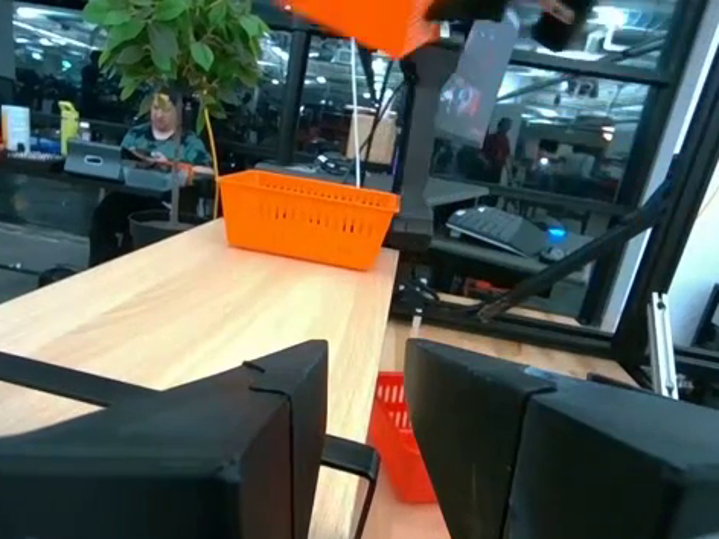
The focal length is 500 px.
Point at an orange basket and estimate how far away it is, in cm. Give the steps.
Position in the image: (299, 218)
Opposite edges: (223, 204), (386, 233)
Apparent size = √((386 − 223)² + (233 − 204)²) = 166 px
Physical size ≈ 14.3 cm
Distance = focal length × physical size / apparent size = 500 × 14.3 / 166 = 43.1 cm
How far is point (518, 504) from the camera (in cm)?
6.2
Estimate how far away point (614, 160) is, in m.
2.743
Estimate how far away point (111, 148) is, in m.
1.761
